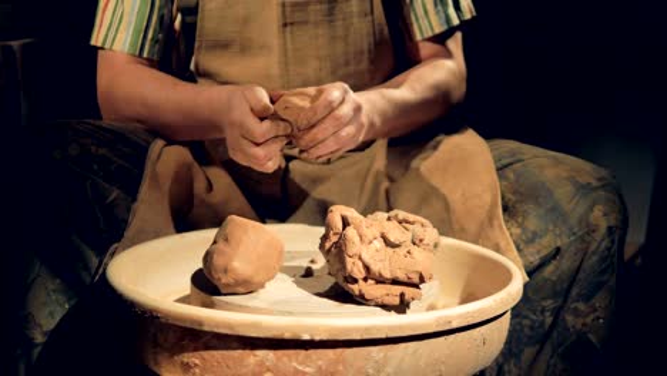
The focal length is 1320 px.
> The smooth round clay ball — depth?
about 1.51 meters
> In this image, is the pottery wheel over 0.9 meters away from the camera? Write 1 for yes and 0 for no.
1
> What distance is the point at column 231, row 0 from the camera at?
about 1.88 meters
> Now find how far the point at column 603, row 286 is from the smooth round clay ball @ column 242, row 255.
about 0.63 meters
